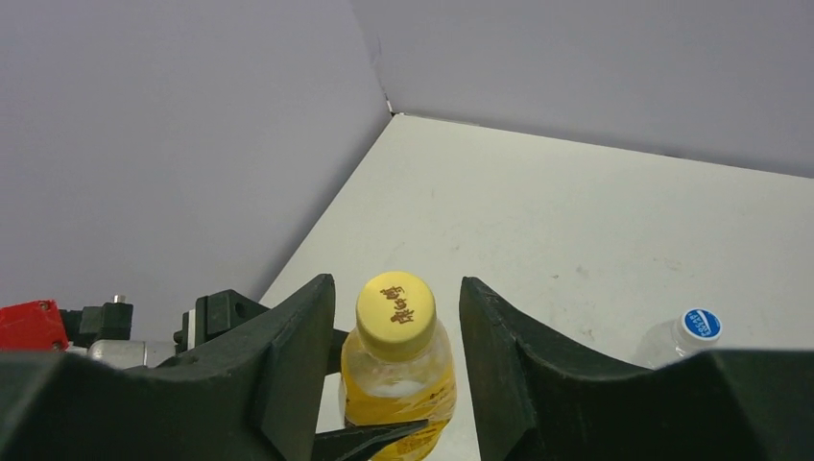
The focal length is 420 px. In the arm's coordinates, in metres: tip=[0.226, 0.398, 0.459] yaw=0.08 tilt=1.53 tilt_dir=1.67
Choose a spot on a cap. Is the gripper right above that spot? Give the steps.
Cap: at (396, 321)
Going straight down, the gripper lands at: (402, 293)
Error right in the picture ≈ -0.002 m
Error up in the picture ≈ -0.011 m
Picture right, in the arm's axes = (cos(yaw), sin(yaw)) = (cos(0.08), sin(0.08)) = (0.997, 0.080)
Picture up, in the arm's axes = (-sin(yaw), cos(yaw)) = (-0.080, 0.997)
Move = error right × picture right + error up × picture up = -0.002 × (0.997, 0.080) + (-0.011) × (-0.080, 0.997) = (-0.001, -0.011) m
Goal = tip + move = (0.226, 0.398) + (-0.001, -0.011) = (0.225, 0.387) m
Length of the move = √((-0.001)² + (-0.011)²) = 0.011 m
Lined up (within 0.02 m)? 0.011 < 0.02, so yes
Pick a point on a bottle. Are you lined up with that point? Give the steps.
Bottle: at (685, 335)
Going straight down, the gripper lands at: (402, 293)
Error right in the picture ≈ 0.171 m
Error up in the picture ≈ 0.060 m (as if seen from straight overhead; perspective puts the point's pixel below the landing spot)
Picture right, in the arm's axes = (cos(yaw), sin(yaw)) = (cos(0.08), sin(0.08)) = (0.997, 0.080)
Picture up, in the arm's axes = (-sin(yaw), cos(yaw)) = (-0.080, 0.997)
Move = error right × picture right + error up × picture up = 0.171 × (0.997, 0.080) + 0.060 × (-0.080, 0.997) = (0.166, 0.073) m
Goal = tip + move = (0.226, 0.398) + (0.166, 0.073) = (0.392, 0.471) m
Length of the move = √(0.166² + 0.073²) = 0.181 m
Lined up (within 0.02 m)? 0.181 ≥ 0.02, so no
